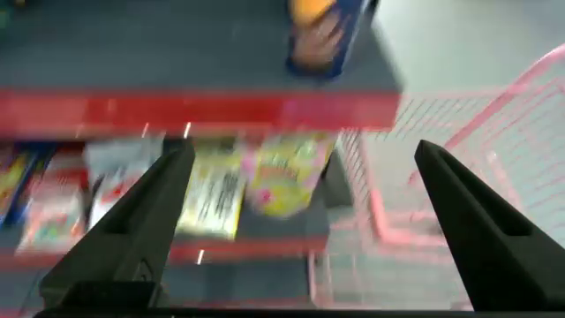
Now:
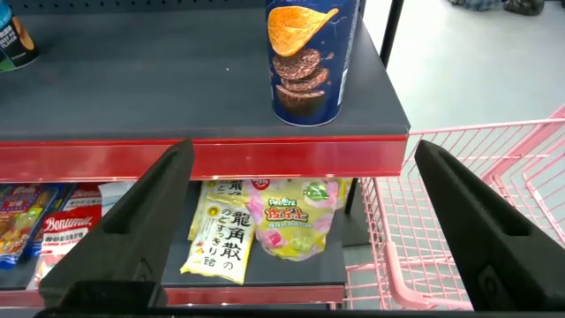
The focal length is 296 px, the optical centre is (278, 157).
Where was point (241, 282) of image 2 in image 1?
[232, 241]
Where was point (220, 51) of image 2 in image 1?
[224, 11]
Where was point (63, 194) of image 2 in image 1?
[43, 155]
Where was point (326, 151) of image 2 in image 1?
[332, 106]
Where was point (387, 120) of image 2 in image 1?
[385, 80]
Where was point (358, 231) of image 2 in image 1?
[333, 196]
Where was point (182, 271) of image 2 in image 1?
[175, 229]
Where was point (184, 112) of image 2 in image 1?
[200, 68]
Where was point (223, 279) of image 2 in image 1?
[215, 238]
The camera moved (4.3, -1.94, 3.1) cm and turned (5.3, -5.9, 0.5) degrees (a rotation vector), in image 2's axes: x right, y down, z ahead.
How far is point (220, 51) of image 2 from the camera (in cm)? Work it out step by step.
In image 1: (224, 11)
Lens distortion: small
With the camera's turn undone = (224, 11) rotated by (-5.3, 5.9, -0.5) degrees = (255, 46)
Disparity in x = 255 − 220 = 35 px
Pixels from centre = 255 − 278 = -23 px
Depth = (focal length × move right − pixels from centre × move ahead) ÷ disparity = (296 × 4.3 − (-23) × 3.1) ÷ 35 = (1272.8 − (-71.3)) ÷ 35 = 1344.1 ÷ 35 = 38.4 cm
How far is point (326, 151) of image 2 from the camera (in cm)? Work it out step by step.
In image 1: (332, 106)
Lens distortion: small
With the camera's turn undone = (332, 106) rotated by (-5.3, 5.9, -0.5) degrees = (363, 132)
Disparity in x = 363 − 326 = 37 px
Pixels from centre = 363 − 278 = 85 px
Depth = (focal length × move right − pixels from centre × move ahead) ÷ disparity = (296 × 4.3 − 85 × 3.1) ÷ 37 = (1272.8 − 263.5) ÷ 37 = 1009.3 ÷ 37 = 27.3 cm
